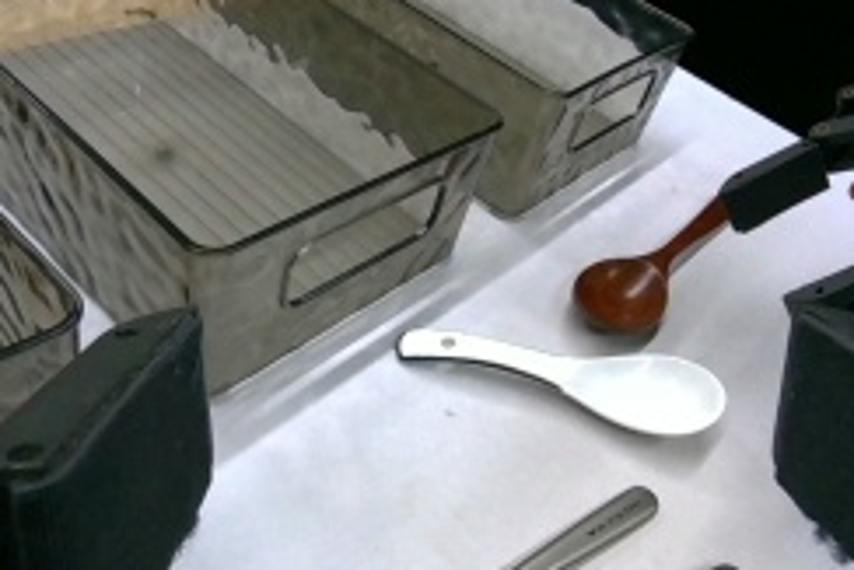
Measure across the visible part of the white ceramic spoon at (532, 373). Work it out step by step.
Actual size ≈ 13.4 cm
Edge pixels: (396, 351), (721, 405)
Apparent size = √((721 - 396)² + (405 - 351)²) = 329 px
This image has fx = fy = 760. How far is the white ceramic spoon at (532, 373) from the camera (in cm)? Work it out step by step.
Distance from the camera = focal length × actual size / apparent size = 760 × 13.4 / 329 = 31.0 cm
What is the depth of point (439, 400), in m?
0.304
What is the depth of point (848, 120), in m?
0.293
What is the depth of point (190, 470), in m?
0.092
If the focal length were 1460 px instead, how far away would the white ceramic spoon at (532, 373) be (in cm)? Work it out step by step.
Distance from the camera = focal length × actual size / apparent size = 1460 × 13.4 / 329 = 59.5 cm
